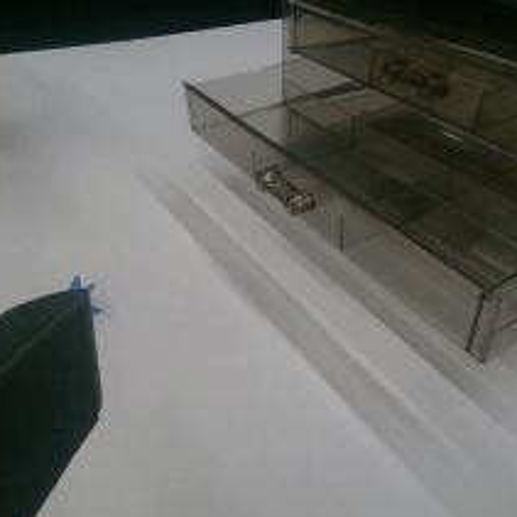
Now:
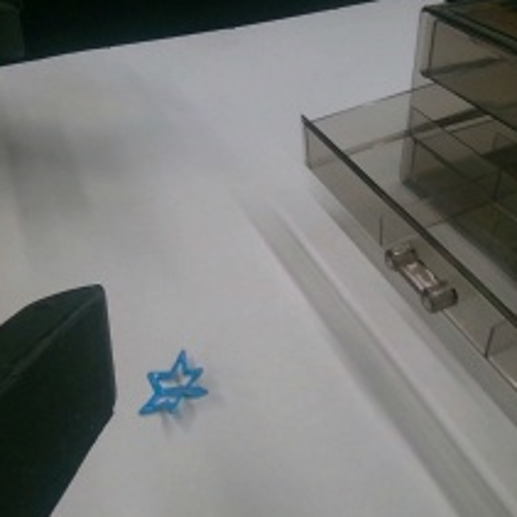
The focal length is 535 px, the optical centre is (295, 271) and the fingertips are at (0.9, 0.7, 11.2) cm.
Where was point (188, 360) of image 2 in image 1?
[83, 283]
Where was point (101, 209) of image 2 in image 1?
[2, 181]
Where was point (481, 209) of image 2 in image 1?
[342, 154]
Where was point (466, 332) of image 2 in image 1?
[323, 231]
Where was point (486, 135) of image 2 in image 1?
[356, 106]
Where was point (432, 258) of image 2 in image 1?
[294, 174]
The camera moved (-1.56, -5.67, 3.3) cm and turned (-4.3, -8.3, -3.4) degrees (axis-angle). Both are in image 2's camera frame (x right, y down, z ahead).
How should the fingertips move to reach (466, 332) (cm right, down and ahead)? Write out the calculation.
Match in image 1: (323, 231)
Lens distortion: small
Without the rotation = (323, 231) rotated by (4.3, 8.3, 3.4) degrees = (406, 193)
Disparity in y = 193 - 332 = -139 px
Pixels from centre = 193 - 271 = -78 px
Depth = (focal length * move down - pixels from centre * move ahead) / disparity = (535 * (-5.67) - (-78) * 3.3) / (-139) = (-3033.45 - (-257.4)) / (-139) = -2776.05 / (-139) = 20.0 cm
Right of the camera = (x - centre x) * depth / focal length = (466 - 295) * 20.0 / 535 = 6.4 cm
Down from the camera = (y - centre y) * depth / focal length = (332 - 271) * 20.0 / 535 = 2.3 cm
From the fingertips = (right, down, depth) - fingertips = (6.4, 2.3, 20.0) - (0.9, 0.7, 11.2) = (5.5, 1.6, 8.8) cm
Between the fingers? no
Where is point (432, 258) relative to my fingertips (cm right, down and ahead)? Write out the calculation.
Match in image 1: (294, 174)
Lens distortion: small
Without the rotation = (294, 174) rotated by (4.3, 8.3, 3.4) degrees = (380, 133)
Disparity in y = 133 - 258 = -125 px
Pixels from centre = 133 - 271 = -138 px
Depth = (focal length * move down - pixels from centre * move ahead) / disparity = (535 * (-5.67) - (-138) * 3.3) / (-125) = (-3033.45 - (-455.4)) / (-125) = -2578.05 / (-125) = 20.6 cm
Right of the camera = (x - centre x) * depth / focal length = (432 - 295) * 20.6 / 535 = 5.3 cm
Down from the camera = (y - centre y) * depth / focal length = (258 - 271) * 20.6 / 535 = -0.5 cm
From the fingertips = (right, down, depth) - fingertips = (5.3, -0.5, 20.6) - (0.9, 0.7, 11.2) = (4.4, -1.2, 9.4) cm
Between the fingers? no
